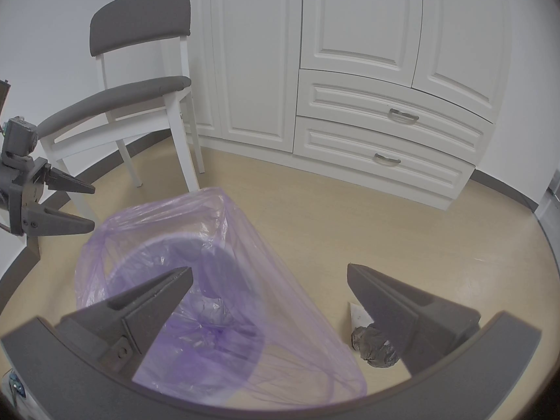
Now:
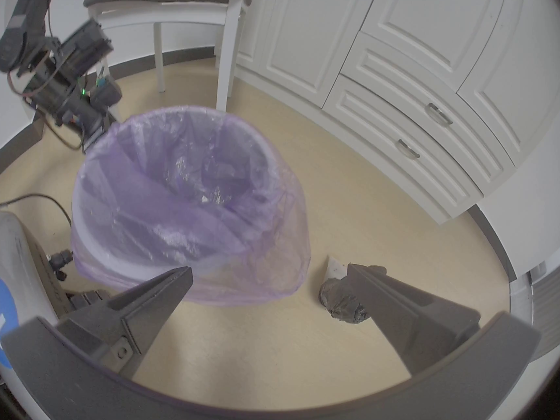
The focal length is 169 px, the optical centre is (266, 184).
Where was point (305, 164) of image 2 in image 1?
[295, 217]
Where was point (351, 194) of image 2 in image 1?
[349, 228]
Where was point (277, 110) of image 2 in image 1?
[251, 168]
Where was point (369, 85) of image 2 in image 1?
[328, 116]
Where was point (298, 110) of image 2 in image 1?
[271, 161]
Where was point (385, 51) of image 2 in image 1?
[330, 78]
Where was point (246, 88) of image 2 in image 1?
[216, 156]
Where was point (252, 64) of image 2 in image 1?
[214, 132]
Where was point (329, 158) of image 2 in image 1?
[316, 200]
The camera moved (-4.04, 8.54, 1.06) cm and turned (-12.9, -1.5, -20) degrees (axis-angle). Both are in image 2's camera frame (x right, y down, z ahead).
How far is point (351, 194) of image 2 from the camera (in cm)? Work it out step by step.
Match in image 1: (349, 228)
Lens distortion: too large to triangulate
Depth by eye ~ 54.5 cm
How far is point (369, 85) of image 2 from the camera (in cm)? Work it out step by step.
Match in image 1: (328, 116)
Lens distortion: too large to triangulate
Depth by eye ~ 51.8 cm
